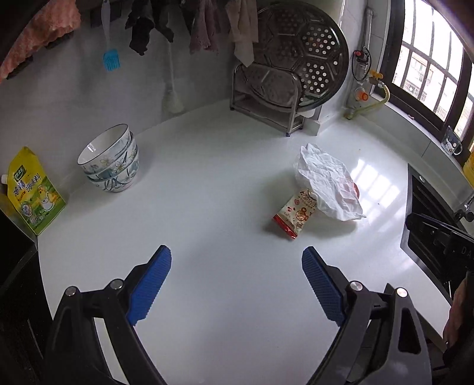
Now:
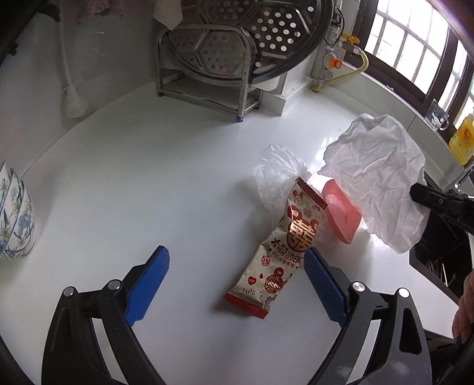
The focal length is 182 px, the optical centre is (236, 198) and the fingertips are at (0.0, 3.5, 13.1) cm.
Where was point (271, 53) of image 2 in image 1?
[310, 92]
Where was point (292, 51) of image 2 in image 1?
[323, 92]
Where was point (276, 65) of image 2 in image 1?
[313, 101]
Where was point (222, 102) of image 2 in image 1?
[277, 121]
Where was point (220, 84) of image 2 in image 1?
[276, 109]
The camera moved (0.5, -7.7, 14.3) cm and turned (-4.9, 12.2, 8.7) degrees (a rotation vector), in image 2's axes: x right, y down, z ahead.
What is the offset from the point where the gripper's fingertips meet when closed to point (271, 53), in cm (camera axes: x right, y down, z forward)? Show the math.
Same point in image 1: (310, 92)
Lens distortion: too large to triangulate
Depth ≈ 19.9 cm
Right of the camera ≈ 5.1 cm
Down from the camera ≈ -21.2 cm
From the fingertips = (right, down, depth) - fingertips = (5.1, -21.2, 19.9) - (0.0, 3.5, 13.1) = (5.1, -24.7, 6.8) cm
Between the fingers? no
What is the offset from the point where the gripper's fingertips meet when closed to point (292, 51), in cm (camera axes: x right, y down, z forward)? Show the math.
Same point in image 1: (323, 92)
Lens distortion: too large to triangulate
Depth ≈ 18.5 cm
Right of the camera ≈ 7.8 cm
Down from the camera ≈ -20.6 cm
From the fingertips = (right, down, depth) - fingertips = (7.8, -20.6, 18.5) - (0.0, 3.5, 13.1) = (7.8, -24.1, 5.4) cm
Between the fingers? no
